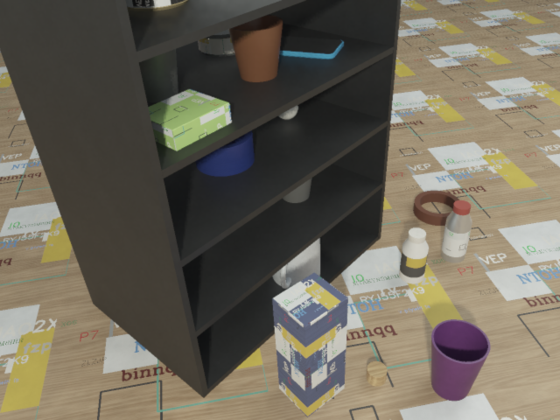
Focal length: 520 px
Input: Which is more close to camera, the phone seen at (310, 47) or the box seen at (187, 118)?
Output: The box.
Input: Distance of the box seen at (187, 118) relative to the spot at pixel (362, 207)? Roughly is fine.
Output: 22 inches.
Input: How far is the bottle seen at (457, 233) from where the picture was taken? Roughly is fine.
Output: 38 inches.
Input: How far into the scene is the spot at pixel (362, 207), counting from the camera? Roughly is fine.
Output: 42 inches.
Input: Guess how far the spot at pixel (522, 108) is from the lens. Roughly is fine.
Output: 60 inches.
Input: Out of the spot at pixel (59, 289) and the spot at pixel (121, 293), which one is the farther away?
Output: The spot at pixel (59, 289).
